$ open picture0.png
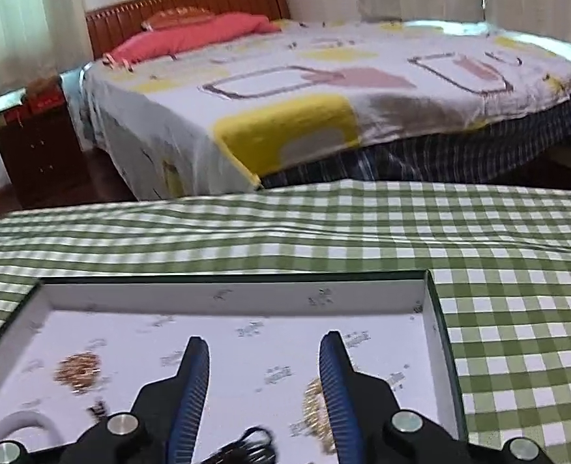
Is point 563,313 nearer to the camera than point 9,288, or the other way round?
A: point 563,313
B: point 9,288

A

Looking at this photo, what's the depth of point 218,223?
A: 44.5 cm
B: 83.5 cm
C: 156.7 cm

A

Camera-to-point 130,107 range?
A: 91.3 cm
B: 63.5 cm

A

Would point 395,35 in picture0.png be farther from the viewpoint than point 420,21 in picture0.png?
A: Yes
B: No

B

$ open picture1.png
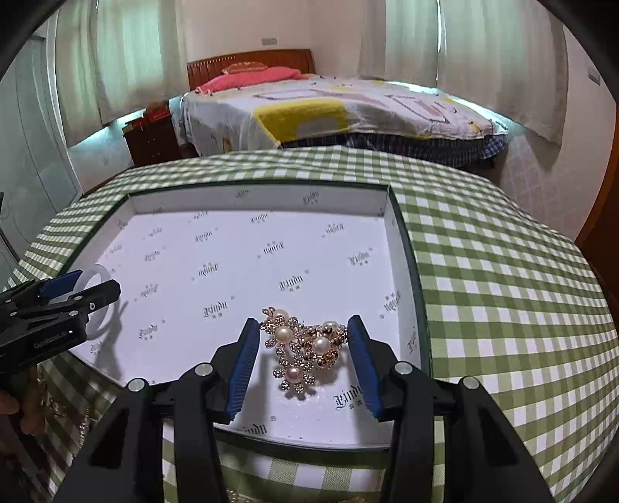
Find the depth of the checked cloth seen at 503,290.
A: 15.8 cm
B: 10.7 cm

A

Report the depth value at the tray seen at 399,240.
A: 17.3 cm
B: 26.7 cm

A

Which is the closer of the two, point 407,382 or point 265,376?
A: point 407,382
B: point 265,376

A

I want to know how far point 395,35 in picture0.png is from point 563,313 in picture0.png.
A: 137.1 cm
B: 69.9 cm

A

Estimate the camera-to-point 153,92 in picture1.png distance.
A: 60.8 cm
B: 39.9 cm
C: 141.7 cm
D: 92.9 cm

C

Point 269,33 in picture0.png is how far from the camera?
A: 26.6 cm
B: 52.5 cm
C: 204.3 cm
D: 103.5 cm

C

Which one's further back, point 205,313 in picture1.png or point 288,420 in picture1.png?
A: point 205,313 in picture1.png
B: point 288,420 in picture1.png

A

